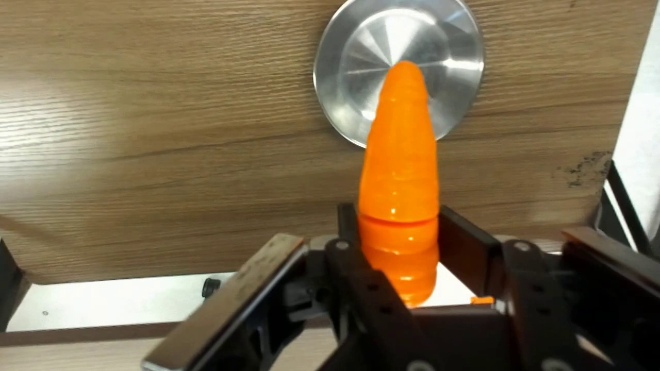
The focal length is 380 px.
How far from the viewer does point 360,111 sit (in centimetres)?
33.5

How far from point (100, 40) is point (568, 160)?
0.44 metres

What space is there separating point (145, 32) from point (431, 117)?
252 millimetres

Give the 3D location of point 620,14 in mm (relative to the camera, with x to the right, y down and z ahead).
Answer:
(238, -140, 309)

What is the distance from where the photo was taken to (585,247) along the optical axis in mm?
117

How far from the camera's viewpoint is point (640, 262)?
108 mm

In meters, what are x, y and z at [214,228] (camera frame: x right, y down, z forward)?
(-0.119, 0.044, 0.393)

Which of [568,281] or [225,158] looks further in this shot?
[225,158]

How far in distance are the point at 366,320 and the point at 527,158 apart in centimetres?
34.4

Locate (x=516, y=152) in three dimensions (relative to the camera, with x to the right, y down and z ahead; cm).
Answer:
(18.1, -3.2, 36.6)

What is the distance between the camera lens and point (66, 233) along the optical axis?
1.308 feet

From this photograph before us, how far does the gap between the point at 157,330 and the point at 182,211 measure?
0.433 ft

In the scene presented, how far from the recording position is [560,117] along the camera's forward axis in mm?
349

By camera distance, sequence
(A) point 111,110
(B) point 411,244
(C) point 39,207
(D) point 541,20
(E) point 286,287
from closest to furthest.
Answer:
(E) point 286,287 < (B) point 411,244 < (D) point 541,20 < (A) point 111,110 < (C) point 39,207

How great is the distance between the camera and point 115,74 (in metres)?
0.33

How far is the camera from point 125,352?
0.28m

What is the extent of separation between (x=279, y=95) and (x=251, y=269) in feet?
0.81

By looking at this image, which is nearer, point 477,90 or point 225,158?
point 477,90

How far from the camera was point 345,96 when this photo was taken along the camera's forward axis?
0.33 meters

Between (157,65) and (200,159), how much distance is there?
90mm

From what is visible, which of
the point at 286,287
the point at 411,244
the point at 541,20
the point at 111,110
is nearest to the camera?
the point at 286,287

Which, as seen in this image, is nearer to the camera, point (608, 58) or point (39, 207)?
point (608, 58)

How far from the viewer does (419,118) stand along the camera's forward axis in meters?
0.14
